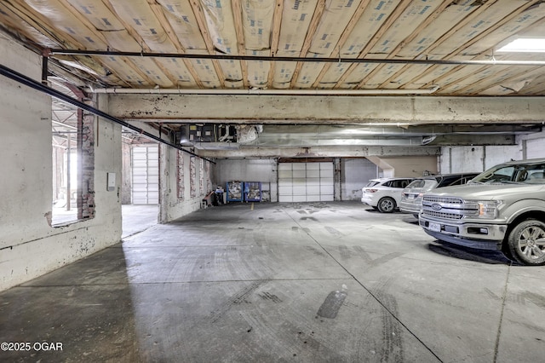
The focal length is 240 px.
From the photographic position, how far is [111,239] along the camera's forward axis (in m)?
5.30

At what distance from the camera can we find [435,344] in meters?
1.97

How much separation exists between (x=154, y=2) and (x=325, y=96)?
12.0 feet

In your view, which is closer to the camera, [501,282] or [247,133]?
[501,282]

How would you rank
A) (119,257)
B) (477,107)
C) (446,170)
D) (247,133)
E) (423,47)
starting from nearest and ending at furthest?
(423,47)
(119,257)
(477,107)
(247,133)
(446,170)

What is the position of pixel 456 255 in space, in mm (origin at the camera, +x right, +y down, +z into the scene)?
(3379, 1350, 4359)

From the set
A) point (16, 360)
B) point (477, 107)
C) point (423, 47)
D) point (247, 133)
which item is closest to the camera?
point (16, 360)

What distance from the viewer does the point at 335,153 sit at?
1329cm

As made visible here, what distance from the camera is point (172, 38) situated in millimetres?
3234

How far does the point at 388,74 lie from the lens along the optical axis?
4.34 meters

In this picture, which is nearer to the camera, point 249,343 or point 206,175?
point 249,343

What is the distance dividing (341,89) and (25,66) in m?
5.12

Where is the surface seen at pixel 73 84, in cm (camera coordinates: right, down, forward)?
(-363, -177, 434)

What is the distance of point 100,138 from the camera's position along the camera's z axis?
4.95 metres

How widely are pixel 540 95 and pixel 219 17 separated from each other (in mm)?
7256

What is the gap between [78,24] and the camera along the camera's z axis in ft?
9.70

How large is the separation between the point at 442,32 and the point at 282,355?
4155 mm

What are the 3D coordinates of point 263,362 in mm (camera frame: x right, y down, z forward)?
(-67, 1358, 1785)

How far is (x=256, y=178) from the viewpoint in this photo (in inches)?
666

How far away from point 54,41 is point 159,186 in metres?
5.45

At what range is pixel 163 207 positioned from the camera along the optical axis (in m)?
8.20

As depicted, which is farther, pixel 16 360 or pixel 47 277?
pixel 47 277

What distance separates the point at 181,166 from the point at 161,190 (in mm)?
1978
